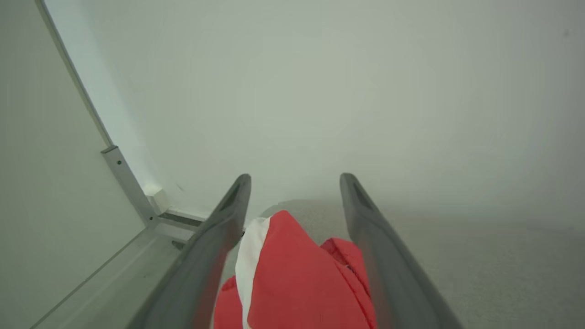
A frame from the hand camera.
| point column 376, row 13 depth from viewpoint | 0.357 meters |
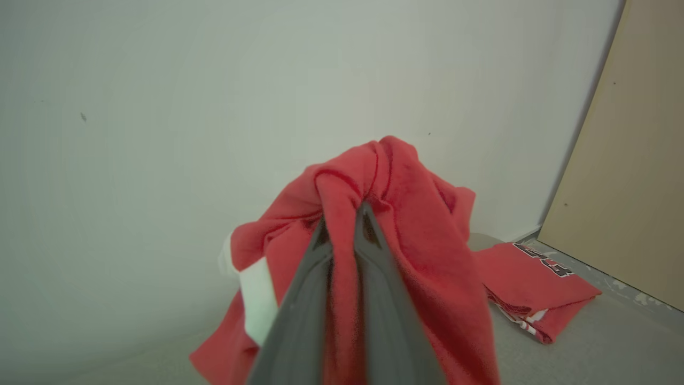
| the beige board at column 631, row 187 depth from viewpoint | 0.917 meters |
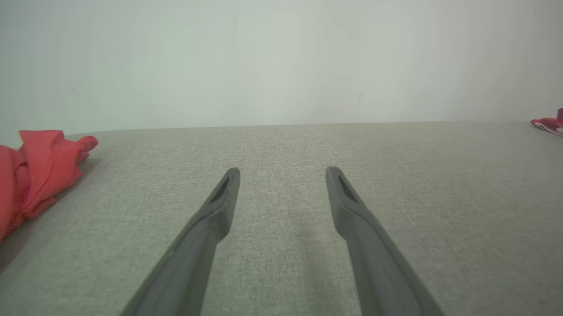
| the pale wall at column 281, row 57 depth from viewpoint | 0.418 meters |
